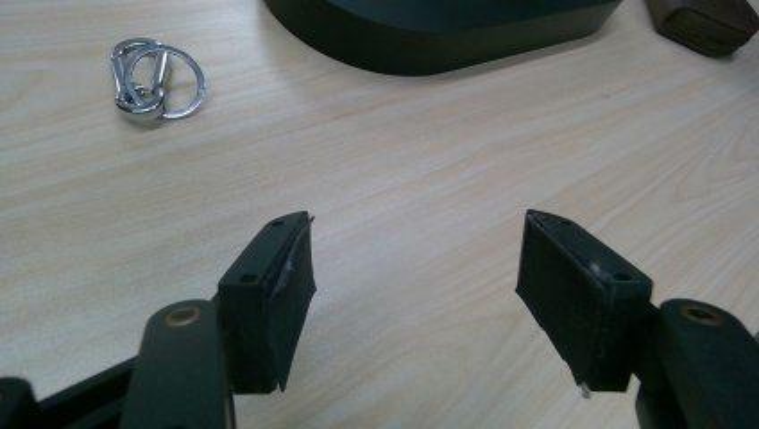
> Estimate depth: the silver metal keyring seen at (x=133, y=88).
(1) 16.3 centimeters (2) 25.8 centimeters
1
